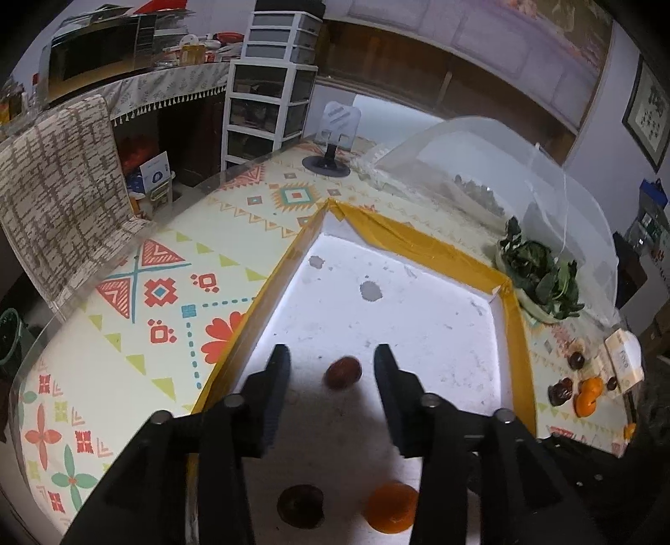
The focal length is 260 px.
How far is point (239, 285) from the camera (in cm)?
21.1
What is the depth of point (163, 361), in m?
0.15
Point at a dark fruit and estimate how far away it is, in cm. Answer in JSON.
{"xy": [343, 373], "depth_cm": 15.6}
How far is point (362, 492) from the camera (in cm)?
12.4
